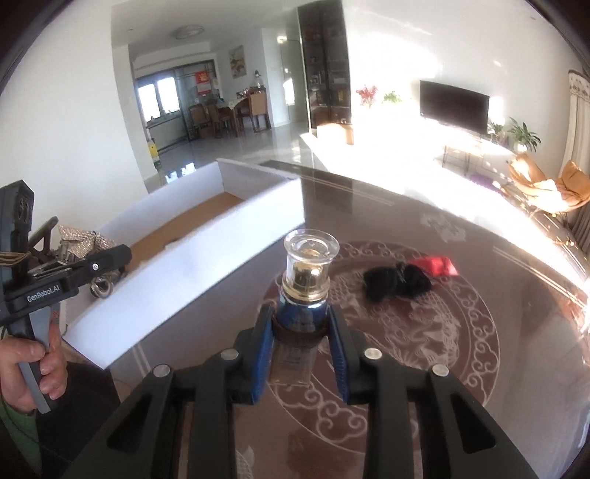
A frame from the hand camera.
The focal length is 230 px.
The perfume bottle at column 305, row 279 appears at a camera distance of 0.10 m.
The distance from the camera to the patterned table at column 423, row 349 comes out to 0.22 m.
